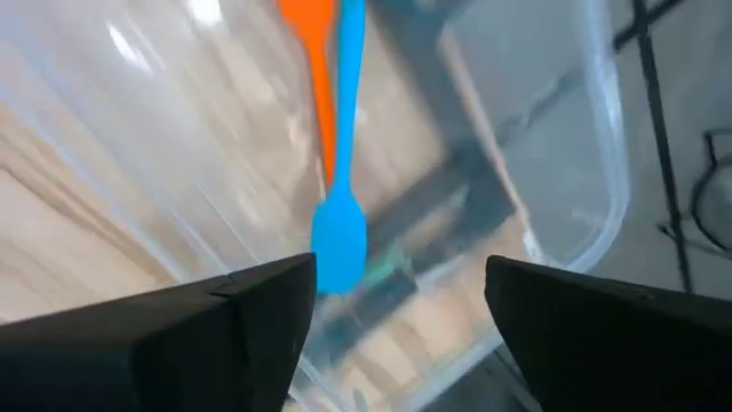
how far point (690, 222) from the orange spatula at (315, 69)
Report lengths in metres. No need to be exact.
2.58 metres.
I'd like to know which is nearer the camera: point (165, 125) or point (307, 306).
Point (307, 306).
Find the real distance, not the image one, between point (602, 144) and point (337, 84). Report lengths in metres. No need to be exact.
0.17 metres.
